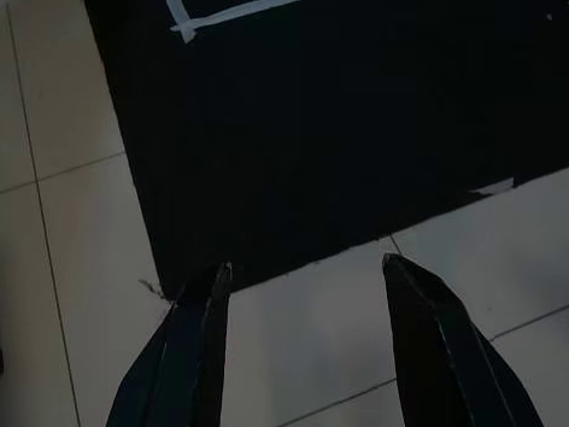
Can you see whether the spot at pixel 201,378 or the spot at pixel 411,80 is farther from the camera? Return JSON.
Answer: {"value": "spot at pixel 411,80"}
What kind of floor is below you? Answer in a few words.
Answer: A pale tiled floor.
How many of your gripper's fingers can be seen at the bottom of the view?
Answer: Two of my gripper's fingers can be seen.
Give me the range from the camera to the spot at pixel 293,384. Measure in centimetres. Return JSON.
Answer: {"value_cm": 74}
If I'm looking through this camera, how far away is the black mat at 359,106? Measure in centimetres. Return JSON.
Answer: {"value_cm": 98}
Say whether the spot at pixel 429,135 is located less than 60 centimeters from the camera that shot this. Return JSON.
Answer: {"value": false}
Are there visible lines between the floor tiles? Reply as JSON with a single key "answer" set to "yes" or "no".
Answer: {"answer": "yes"}
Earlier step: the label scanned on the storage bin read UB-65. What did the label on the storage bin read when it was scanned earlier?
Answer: The label on the storage bin read UB-65.
